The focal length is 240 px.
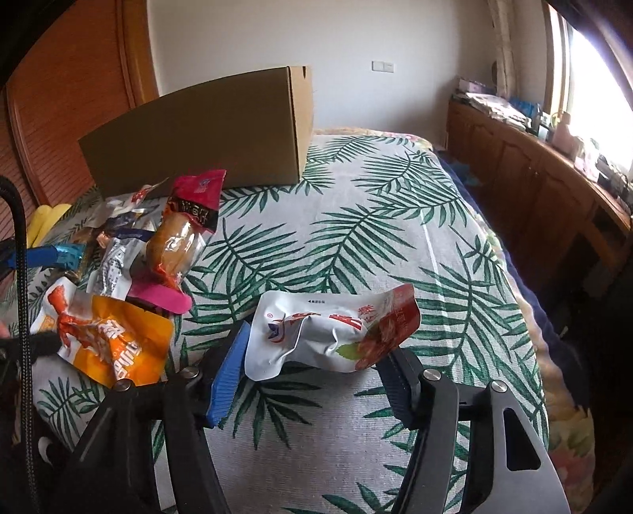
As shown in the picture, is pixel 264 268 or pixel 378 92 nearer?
pixel 264 268

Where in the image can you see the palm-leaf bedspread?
(376,245)

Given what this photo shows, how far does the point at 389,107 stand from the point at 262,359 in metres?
2.13

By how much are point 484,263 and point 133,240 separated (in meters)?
0.27

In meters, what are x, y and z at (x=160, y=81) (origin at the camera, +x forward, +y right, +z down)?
(1.437, -1.368, -1.649)

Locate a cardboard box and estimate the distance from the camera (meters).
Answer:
(206, 129), 0.196 meters

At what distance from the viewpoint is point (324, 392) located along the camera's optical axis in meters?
0.10

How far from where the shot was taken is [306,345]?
0.305 ft

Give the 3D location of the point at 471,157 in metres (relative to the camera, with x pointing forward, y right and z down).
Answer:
(1.336, 1.146, -0.745)

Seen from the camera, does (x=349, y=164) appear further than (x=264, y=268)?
Yes

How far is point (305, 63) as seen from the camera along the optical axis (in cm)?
142.0

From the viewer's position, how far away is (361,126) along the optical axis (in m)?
1.79

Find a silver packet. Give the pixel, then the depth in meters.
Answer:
[112,269], 0.138 meters

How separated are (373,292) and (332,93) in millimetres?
2001

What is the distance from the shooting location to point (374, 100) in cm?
160.5

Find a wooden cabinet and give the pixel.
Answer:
[530,170]

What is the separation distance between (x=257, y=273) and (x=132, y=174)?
9.06 inches

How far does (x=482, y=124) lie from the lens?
110.0 cm

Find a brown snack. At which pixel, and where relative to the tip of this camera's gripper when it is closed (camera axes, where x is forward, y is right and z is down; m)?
(182, 236), offset (0.023, -0.089, -0.054)

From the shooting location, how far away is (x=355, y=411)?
0.315 feet

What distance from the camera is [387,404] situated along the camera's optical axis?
0.10m

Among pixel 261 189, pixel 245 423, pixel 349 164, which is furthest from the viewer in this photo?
pixel 349 164
